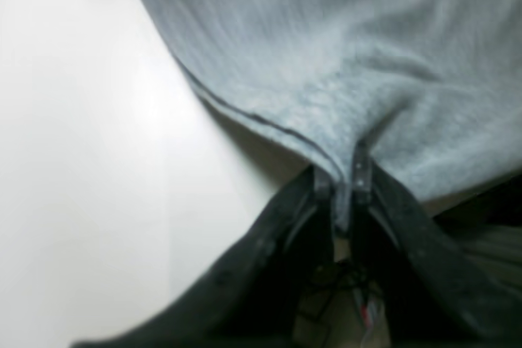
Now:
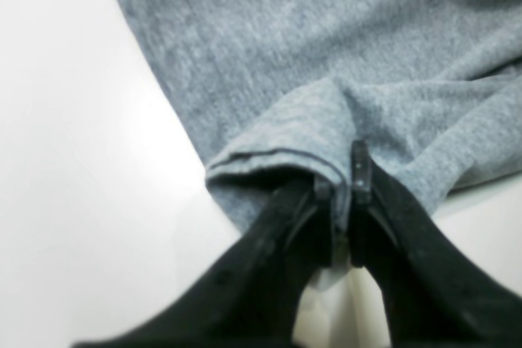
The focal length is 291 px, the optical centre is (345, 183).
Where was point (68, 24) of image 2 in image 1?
out of view
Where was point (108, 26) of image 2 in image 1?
out of view
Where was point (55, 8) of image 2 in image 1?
out of view
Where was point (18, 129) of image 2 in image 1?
out of view
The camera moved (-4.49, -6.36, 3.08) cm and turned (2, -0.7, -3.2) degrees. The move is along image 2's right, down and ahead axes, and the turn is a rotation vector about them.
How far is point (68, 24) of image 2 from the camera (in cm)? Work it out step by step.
Match in image 1: out of view, so can't triangulate
Depth by eye ≈ 11.5 cm
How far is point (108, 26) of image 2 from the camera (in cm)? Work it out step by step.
Match in image 1: out of view, so can't triangulate
Depth by eye ≈ 12.0 cm
